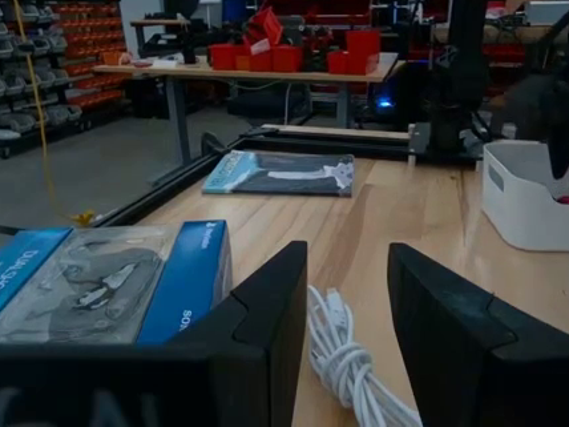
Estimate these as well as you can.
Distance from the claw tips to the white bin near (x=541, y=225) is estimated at 408 millimetres.
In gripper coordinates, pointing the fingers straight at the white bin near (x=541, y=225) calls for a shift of 226 millimetres to the right and 131 millimetres down.
